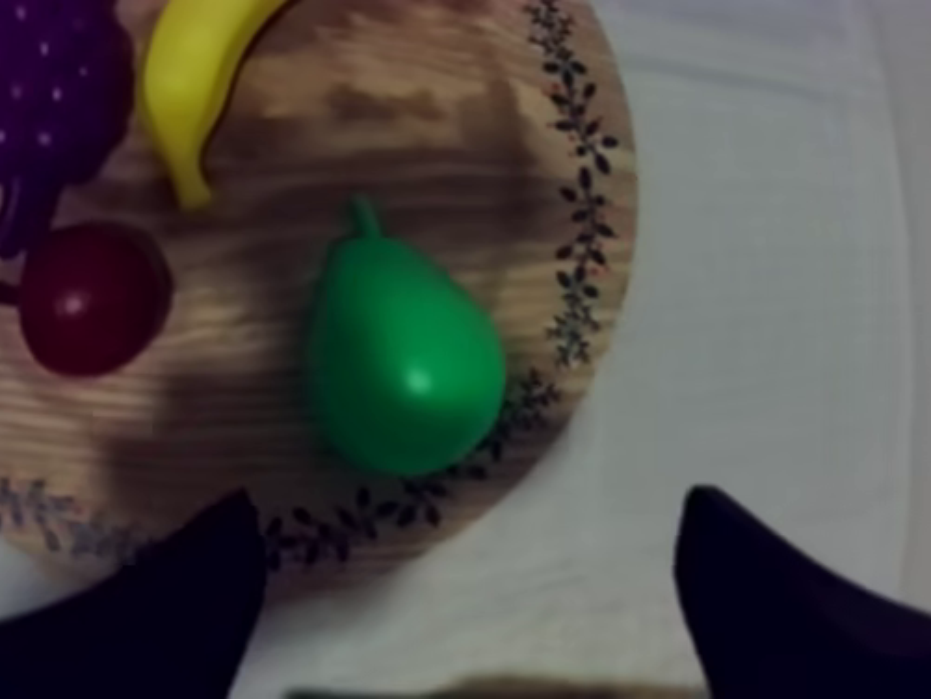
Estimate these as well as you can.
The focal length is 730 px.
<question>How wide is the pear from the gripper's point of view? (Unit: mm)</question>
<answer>That'd be about 67 mm.</answer>
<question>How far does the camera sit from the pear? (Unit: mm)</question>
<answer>The pear sits about 198 mm away.</answer>
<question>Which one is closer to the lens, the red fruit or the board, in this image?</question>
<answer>It looks like the red fruit is nearer.</answer>
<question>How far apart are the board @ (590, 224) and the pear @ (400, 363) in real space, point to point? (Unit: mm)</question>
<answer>My estimate is 107 mm.</answer>
